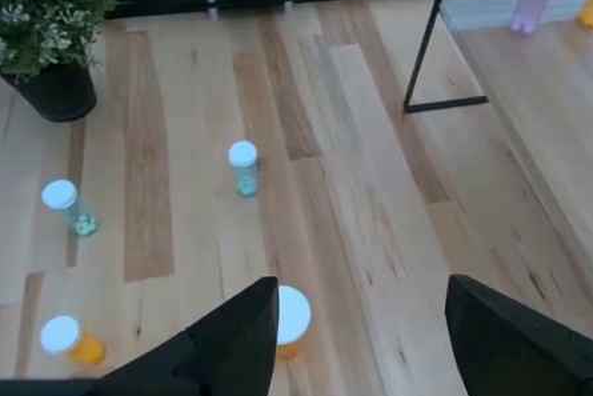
Along the line the hand is pointing, how far ahead of the fingertips does the white cap seen at (296, 314) lie?
A: 14.0 in
B: 7.3 in
Answer: B
Is the small orange bottle seen at (65, 340) to the gripper's left or to its right?
A: right
B: left
Answer: B
teleop check: sideways distance from claw to the white cap seen at (296, 314)?
A: 1.3 in left
B: 1.3 in right
Answer: A
How far ahead of your fingertips is the small orange bottle seen at (65, 340), counting only the way the gripper faces?
A: 18.1 in
B: 6.5 in
C: 10.8 in
D: 3.9 in
Answer: B
